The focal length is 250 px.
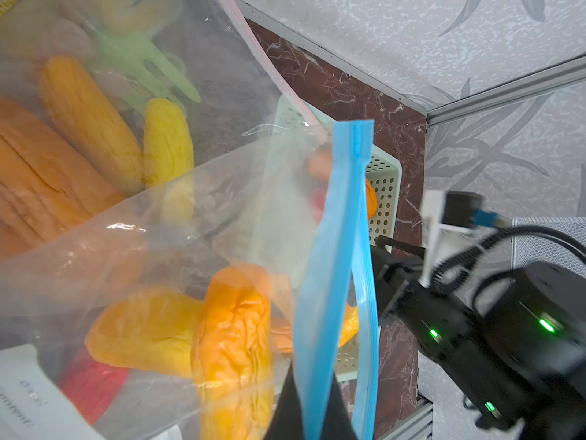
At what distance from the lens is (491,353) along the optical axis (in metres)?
0.181

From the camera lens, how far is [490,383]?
6.92 inches

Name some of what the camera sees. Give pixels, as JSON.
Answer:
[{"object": "orange mango", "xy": [231, 343]}]

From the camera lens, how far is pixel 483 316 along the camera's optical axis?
18.6 centimetres

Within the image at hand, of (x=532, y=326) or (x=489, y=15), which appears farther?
(x=489, y=15)

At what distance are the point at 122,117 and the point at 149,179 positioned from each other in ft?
0.211

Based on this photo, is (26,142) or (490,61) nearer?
(26,142)

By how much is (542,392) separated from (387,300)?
11.7 cm

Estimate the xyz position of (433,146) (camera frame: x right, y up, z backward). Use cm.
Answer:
(40.0, 19.4, -67.0)

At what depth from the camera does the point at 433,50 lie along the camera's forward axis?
445mm

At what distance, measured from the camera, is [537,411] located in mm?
159

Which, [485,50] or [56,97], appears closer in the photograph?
[56,97]

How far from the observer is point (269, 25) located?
0.390 metres

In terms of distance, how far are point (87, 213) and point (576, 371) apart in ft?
1.122

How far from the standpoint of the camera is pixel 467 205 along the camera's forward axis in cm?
20.8

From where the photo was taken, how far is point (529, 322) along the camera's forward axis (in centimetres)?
15.0

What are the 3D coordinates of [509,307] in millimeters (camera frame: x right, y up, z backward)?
(153, -58, -162)

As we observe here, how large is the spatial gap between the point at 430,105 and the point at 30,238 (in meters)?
0.770
